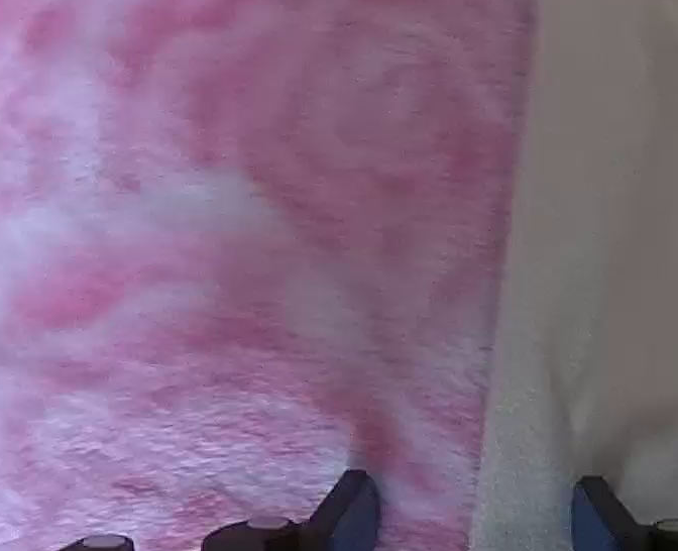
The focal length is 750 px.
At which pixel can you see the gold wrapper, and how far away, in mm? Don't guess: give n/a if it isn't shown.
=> n/a
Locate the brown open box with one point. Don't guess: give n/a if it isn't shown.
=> n/a
